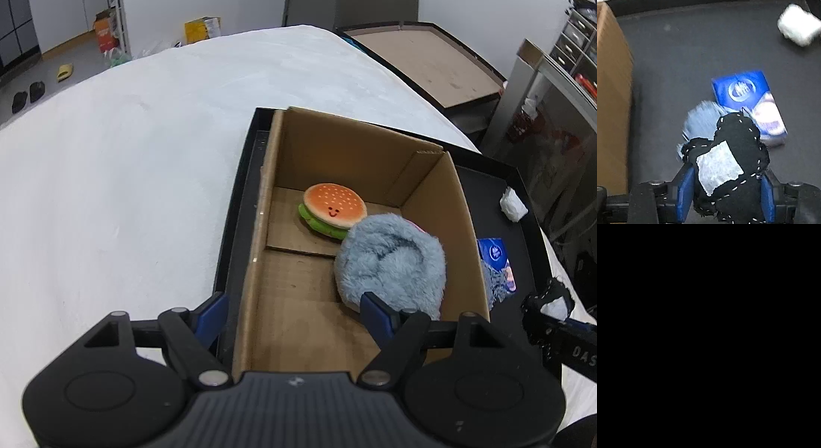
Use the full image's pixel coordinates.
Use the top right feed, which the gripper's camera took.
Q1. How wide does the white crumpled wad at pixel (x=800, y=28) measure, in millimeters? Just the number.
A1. 45

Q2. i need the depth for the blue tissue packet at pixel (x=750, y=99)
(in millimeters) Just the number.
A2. 244

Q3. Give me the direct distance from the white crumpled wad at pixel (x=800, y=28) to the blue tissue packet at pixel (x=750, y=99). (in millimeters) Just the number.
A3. 102

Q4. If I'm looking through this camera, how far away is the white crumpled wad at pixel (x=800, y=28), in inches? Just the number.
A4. 11.1

